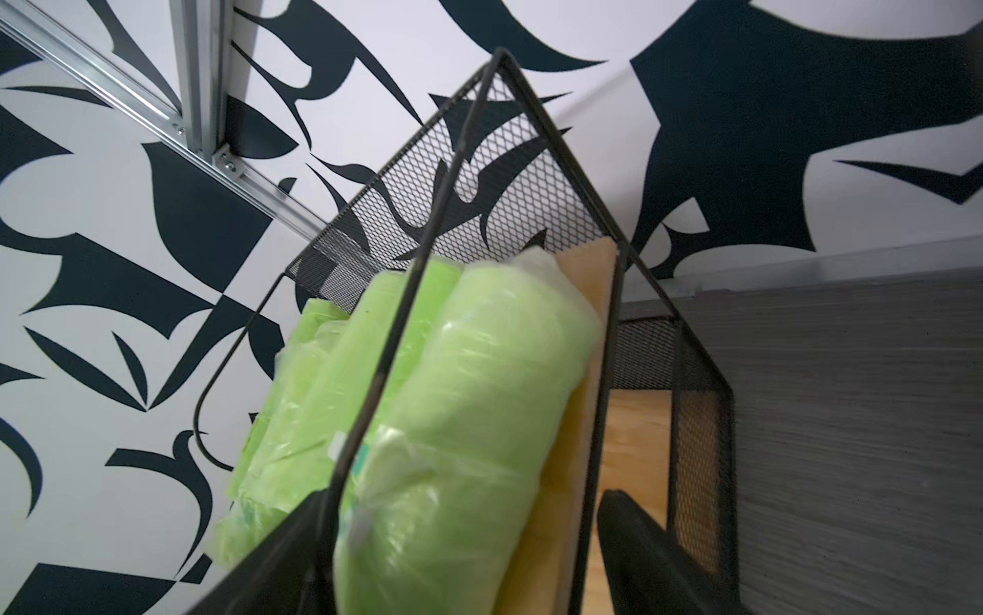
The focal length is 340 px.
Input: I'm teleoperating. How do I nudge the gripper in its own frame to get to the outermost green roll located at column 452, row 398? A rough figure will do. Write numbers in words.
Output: left by zero inches / up by one inch / forward by zero inches
